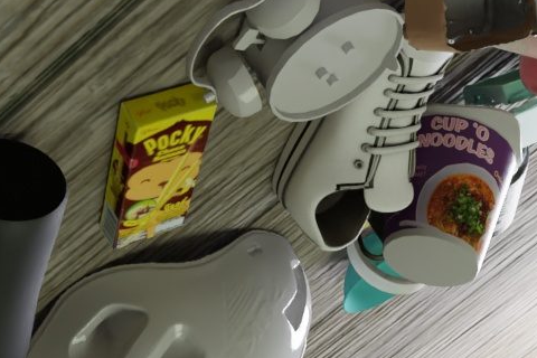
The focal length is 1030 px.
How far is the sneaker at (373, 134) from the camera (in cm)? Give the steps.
Edges: (274, 190), (451, 52)
Real size across the line of sight ~ 17.8 cm
Size in the image = sqrt((451 - 274)**2 + (190 - 52)**2) = 224 px
Distance from the camera = focal length * real size / size in the image = 1030 * 17.8 / 224 = 81.8 cm
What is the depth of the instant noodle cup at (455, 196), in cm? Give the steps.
Edges: (481, 107), (410, 281)
Real size across the line of sight ~ 16.2 cm
Size in the image = sqrt((481 - 410)**2 + (281 - 107)**2) = 188 px
Distance from the camera = focal length * real size / size in the image = 1030 * 16.2 / 188 = 88.8 cm
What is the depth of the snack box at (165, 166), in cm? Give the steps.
Edges: (171, 86), (141, 239)
Real size across the line of sight ~ 11.1 cm
Size in the image = sqrt((171 - 141)**2 + (239 - 86)**2) = 156 px
Distance from the camera = focal length * real size / size in the image = 1030 * 11.1 / 156 = 73.3 cm
